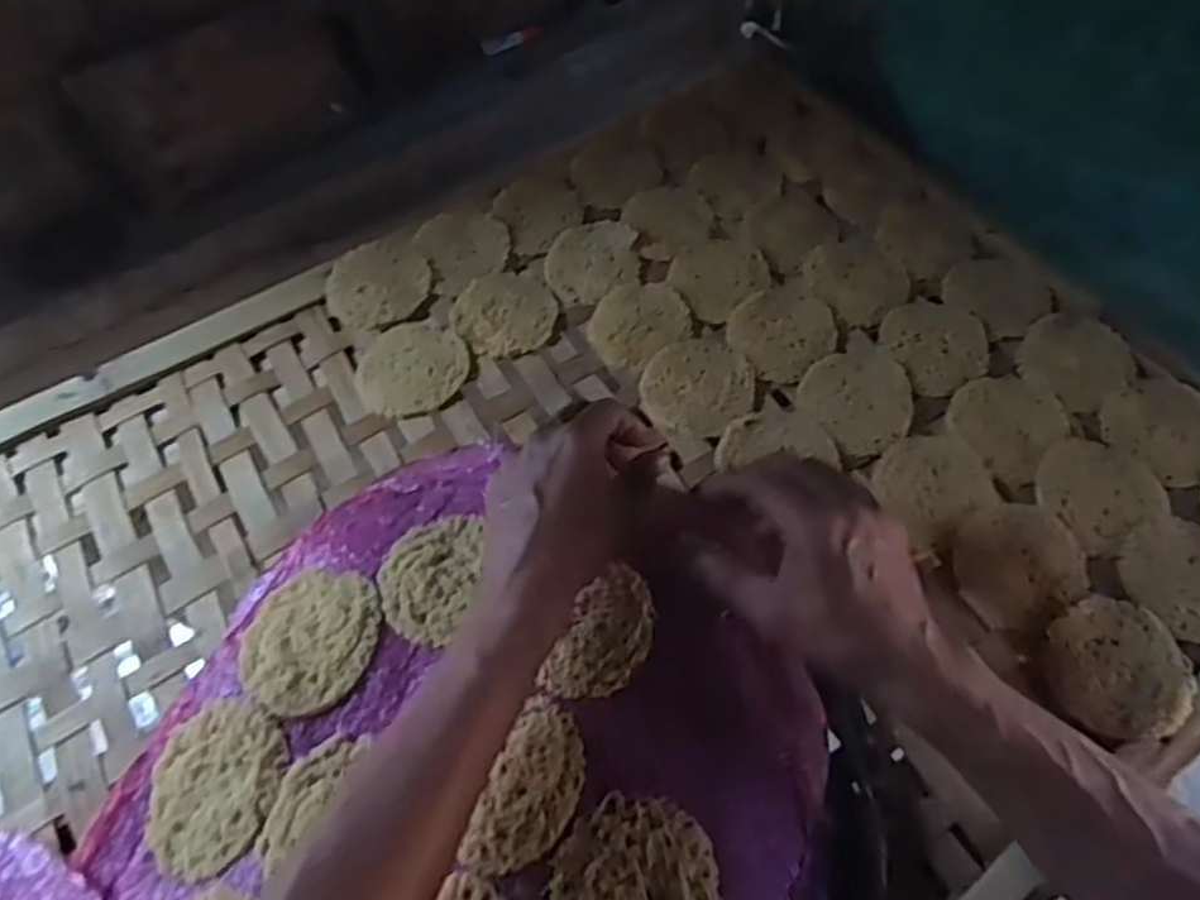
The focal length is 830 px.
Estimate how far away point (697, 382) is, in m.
0.605
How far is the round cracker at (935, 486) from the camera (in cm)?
55.5
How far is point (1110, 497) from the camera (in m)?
0.546
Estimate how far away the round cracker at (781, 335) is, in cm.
63.0
